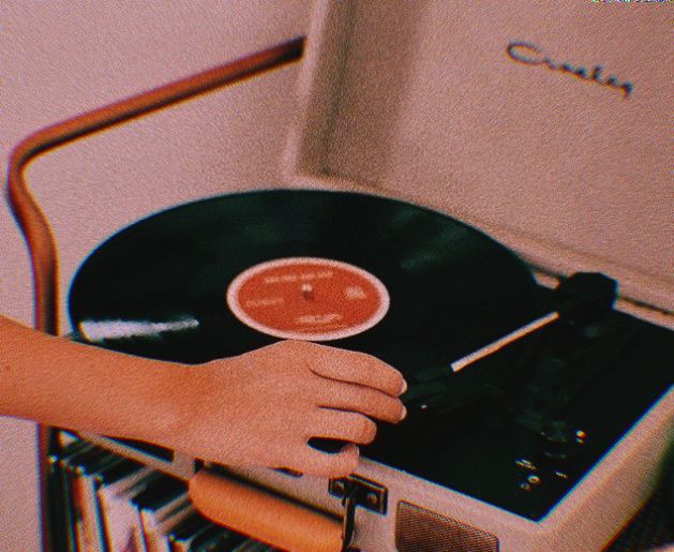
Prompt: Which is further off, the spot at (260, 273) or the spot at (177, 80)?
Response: The spot at (177, 80)

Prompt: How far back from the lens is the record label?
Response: 75.2 cm

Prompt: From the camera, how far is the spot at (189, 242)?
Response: 77.1 cm

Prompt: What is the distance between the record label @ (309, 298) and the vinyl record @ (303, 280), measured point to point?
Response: 2.1 cm

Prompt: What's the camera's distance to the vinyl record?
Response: 77.0 cm

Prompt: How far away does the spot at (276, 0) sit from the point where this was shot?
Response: 93.1 cm

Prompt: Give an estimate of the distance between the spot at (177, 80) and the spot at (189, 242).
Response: 19.1 cm

